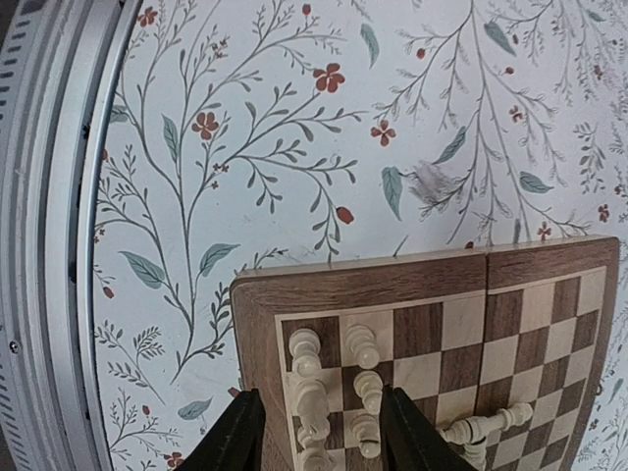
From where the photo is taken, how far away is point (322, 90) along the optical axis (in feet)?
0.603

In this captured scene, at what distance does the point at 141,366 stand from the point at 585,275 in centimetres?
31.2

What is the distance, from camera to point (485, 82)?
192 millimetres

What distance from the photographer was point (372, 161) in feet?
0.623

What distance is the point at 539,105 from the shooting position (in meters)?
0.197

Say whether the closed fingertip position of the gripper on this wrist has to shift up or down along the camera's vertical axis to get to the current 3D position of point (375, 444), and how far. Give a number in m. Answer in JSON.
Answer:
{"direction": "down", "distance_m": 0.060}

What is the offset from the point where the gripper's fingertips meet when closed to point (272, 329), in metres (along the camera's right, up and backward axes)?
(-0.024, 0.003, -0.075)

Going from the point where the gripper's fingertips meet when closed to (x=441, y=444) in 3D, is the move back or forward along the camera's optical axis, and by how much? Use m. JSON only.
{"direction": "back", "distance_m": 0.032}

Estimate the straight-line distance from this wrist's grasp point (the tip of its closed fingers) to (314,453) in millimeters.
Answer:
118

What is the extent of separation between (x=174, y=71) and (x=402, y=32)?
0.146 m

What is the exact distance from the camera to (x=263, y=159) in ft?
0.605

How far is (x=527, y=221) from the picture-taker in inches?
7.97

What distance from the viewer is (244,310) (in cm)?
16.6

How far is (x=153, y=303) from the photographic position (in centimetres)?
18.6

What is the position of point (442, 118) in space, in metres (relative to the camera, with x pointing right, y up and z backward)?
(0.079, 0.072, -0.191)

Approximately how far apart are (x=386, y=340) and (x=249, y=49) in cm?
18.5

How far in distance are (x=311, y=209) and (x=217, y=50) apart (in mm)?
113

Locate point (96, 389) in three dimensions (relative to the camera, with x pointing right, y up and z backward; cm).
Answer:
(-15.7, -11.2, -18.7)

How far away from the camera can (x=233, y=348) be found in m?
0.192

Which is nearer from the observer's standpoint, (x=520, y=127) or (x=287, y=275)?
(x=287, y=275)

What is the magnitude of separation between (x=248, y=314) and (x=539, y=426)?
0.240m

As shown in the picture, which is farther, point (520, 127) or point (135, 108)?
point (520, 127)

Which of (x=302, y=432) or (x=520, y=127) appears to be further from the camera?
(x=520, y=127)

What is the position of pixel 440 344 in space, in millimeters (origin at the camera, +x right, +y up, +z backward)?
(72, -64, -176)

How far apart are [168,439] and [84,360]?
82mm
